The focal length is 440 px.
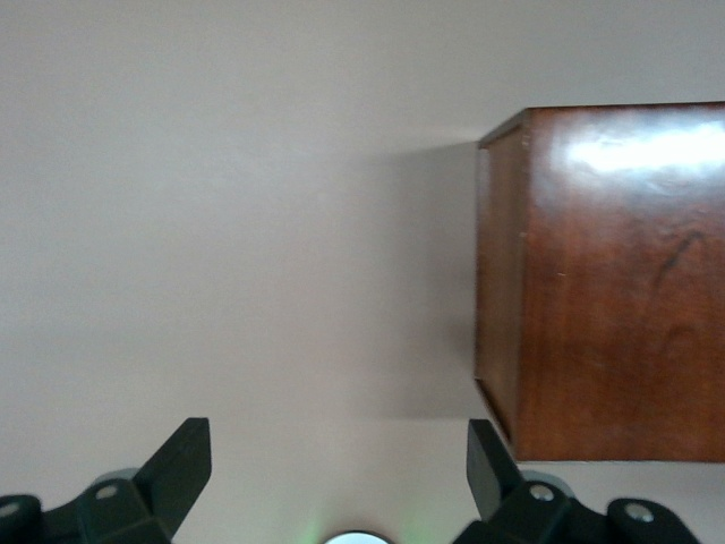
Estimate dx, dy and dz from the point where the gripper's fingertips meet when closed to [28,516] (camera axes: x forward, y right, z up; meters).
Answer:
(-0.068, -0.064, 0.010)

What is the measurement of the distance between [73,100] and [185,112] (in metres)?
0.162

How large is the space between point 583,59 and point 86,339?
821mm

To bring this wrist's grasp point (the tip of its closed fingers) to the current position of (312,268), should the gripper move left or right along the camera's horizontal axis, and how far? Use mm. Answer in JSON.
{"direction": "left", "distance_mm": 68}

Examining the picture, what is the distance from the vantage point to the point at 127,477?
0.379 feet

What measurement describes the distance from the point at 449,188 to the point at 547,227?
227mm

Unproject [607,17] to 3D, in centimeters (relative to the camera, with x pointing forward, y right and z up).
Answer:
(56.9, 31.6, 33.9)

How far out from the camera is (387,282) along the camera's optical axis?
25.02 inches

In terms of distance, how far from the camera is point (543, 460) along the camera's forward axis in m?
0.439

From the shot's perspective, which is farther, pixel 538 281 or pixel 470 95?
pixel 470 95

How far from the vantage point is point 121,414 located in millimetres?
687

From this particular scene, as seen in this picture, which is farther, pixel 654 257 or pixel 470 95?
pixel 470 95

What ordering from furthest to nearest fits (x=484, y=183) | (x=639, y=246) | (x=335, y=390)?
(x=335, y=390) > (x=484, y=183) > (x=639, y=246)

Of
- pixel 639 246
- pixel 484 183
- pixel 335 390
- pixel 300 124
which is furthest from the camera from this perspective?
pixel 335 390

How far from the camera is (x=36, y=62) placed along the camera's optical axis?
0.610 meters

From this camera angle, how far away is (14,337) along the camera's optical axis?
2.214 feet

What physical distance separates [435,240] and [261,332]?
0.290 metres

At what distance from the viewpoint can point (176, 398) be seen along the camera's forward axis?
678 mm

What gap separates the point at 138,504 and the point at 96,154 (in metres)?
0.663

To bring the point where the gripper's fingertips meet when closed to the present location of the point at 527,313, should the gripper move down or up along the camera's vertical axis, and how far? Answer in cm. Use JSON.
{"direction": "up", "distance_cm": 2.8}

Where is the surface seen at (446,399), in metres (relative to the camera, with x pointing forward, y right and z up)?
(0.659, 0.121, -0.184)

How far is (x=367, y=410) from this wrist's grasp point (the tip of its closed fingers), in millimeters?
523

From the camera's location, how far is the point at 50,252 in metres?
0.651

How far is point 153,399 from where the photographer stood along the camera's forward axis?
68.0 cm

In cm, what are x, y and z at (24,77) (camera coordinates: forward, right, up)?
(61.4, -48.1, 28.0)

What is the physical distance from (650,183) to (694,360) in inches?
6.96
